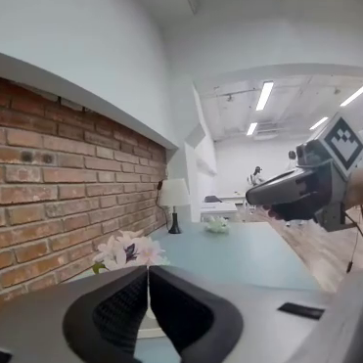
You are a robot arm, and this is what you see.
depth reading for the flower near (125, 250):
25 centimeters
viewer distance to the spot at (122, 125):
76 centimeters
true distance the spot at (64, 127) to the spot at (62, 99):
11 centimeters
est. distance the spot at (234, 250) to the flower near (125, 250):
55 centimeters
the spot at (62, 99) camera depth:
40 centimeters
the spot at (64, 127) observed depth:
41 centimeters
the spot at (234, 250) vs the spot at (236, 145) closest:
the spot at (234, 250)
